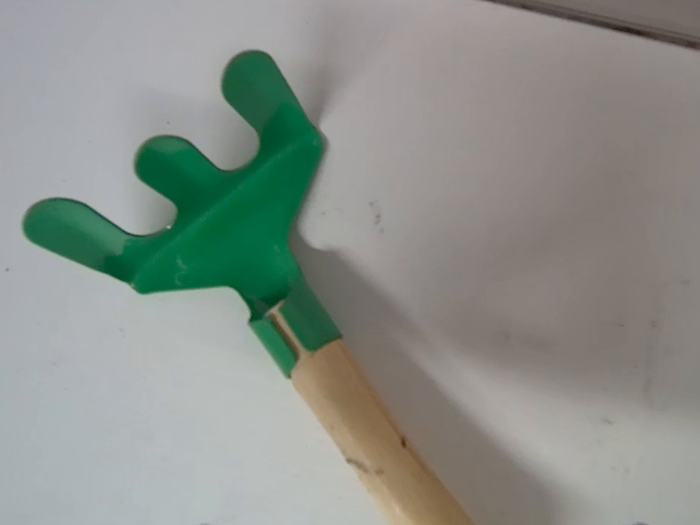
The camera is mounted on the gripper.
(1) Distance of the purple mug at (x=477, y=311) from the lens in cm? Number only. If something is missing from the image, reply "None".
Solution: None
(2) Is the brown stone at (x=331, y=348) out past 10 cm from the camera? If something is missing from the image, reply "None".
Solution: None
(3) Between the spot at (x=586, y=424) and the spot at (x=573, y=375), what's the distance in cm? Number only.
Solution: 1.3
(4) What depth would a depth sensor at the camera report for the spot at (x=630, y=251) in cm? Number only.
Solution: 14.8
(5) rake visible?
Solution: yes
